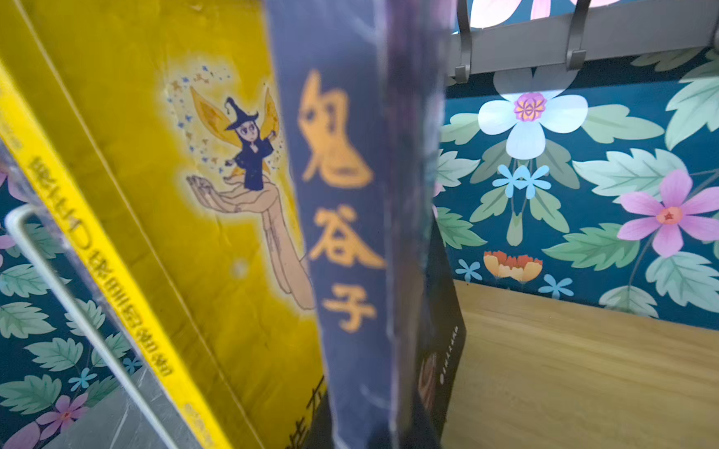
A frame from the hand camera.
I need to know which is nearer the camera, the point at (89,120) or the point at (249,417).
The point at (89,120).
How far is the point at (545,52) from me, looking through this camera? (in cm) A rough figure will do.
Around 20 cm.
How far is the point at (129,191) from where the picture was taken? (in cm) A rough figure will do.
Around 8 cm.
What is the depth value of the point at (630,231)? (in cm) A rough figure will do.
Around 26 cm.
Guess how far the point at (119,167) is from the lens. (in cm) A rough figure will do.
Around 8 cm.
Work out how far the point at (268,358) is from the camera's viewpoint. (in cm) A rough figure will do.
Around 11 cm.
